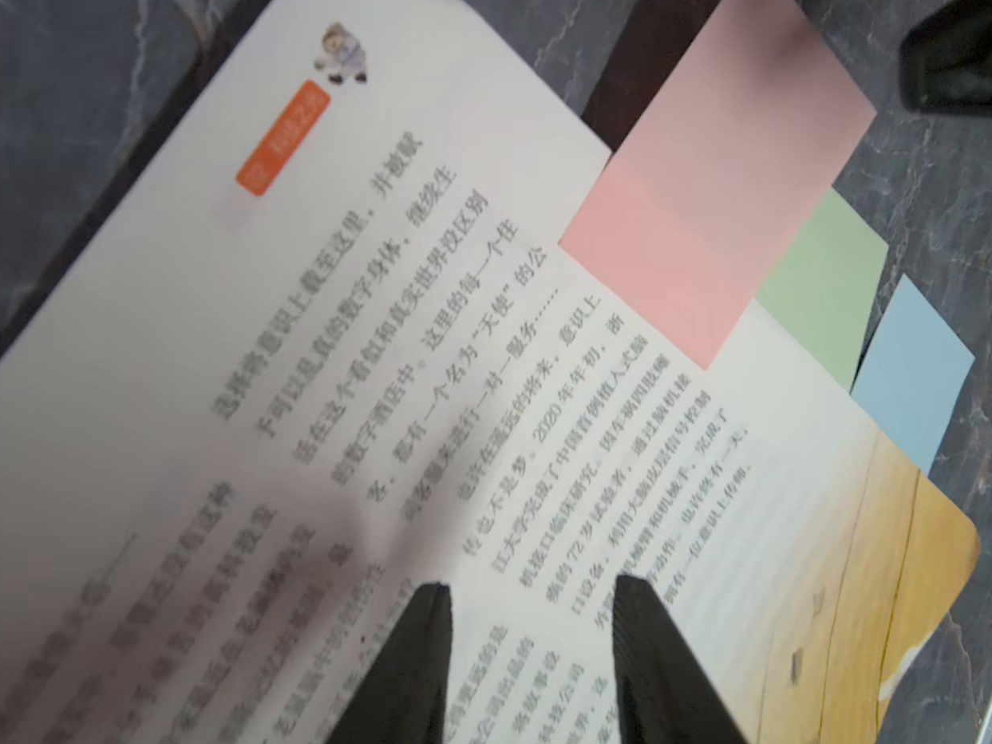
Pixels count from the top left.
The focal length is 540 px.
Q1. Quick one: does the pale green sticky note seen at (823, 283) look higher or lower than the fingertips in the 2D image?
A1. In the 2D image, the pale green sticky note seen at (823, 283) appears higher than the fingertips.

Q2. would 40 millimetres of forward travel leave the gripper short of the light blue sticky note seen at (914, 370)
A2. Yes

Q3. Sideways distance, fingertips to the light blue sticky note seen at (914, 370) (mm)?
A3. It comes to 129 millimetres right.

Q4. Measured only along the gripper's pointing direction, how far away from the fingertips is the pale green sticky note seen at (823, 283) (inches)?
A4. The pale green sticky note seen at (823, 283) is 3.2 inches ahead.

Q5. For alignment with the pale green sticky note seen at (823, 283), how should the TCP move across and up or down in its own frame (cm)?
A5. To line the gripper up with the pale green sticky note seen at (823, 283) in its own frame, it should move 8.6 centimetres right and 2.0 centimetres up.

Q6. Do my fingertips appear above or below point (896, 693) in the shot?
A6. In the shot, the fingertips are above point (896, 693).

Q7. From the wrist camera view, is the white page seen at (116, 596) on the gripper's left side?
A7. Yes

